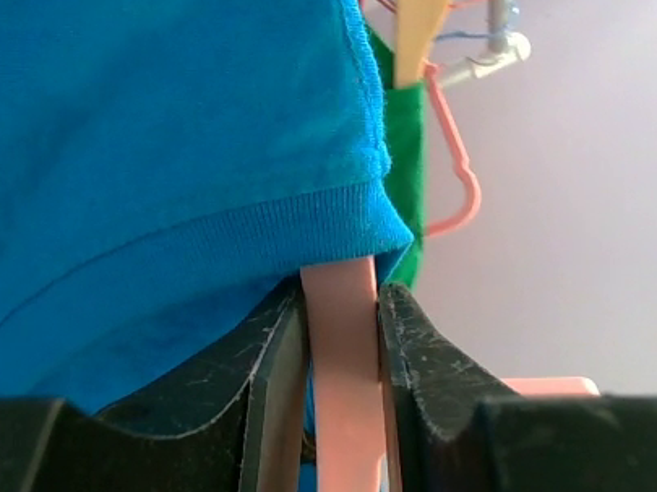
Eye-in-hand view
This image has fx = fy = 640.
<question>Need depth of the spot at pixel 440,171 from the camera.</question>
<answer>Around 70.8 centimeters.</answer>
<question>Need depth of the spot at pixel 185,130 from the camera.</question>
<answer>Around 12.9 centimeters.</answer>
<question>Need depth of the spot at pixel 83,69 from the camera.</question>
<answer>Around 13.5 centimeters.</answer>
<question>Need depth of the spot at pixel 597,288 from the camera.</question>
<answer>Around 71.0 centimeters.</answer>
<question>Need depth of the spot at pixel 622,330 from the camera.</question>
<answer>Around 69.2 centimeters.</answer>
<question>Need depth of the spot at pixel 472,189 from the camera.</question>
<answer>Around 58.0 centimeters.</answer>
